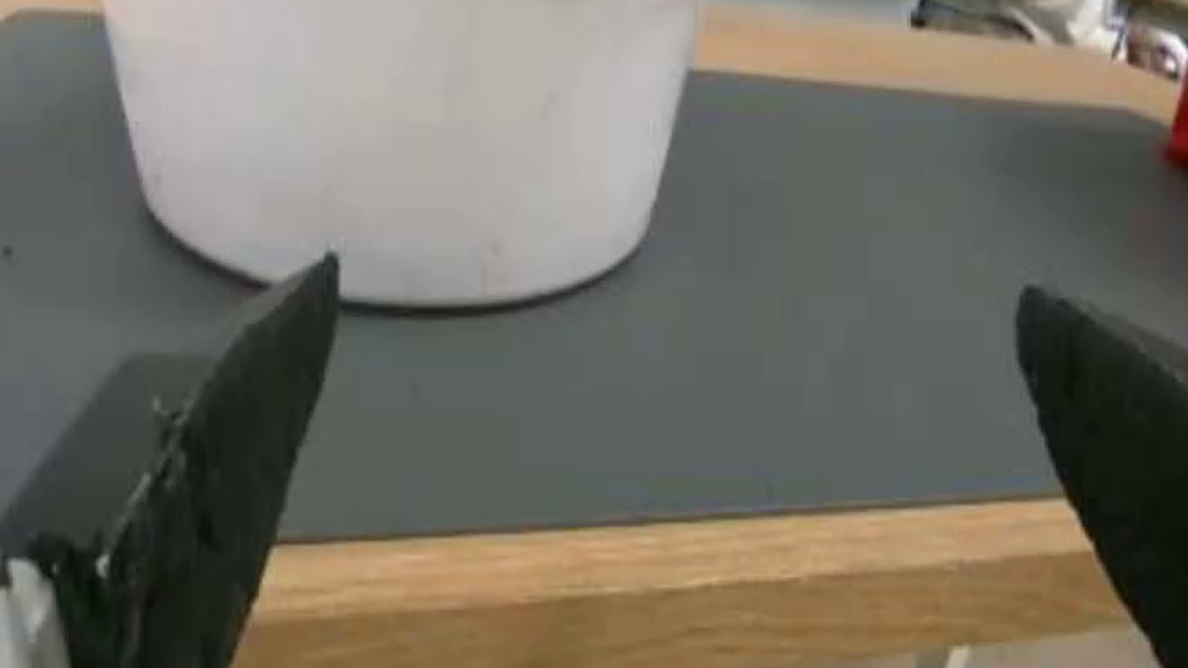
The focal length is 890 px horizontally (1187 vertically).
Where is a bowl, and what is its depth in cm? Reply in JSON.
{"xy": [390, 57], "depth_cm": 25.8}
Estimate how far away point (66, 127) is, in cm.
38.3
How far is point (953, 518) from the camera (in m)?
0.27
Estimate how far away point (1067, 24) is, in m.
1.95
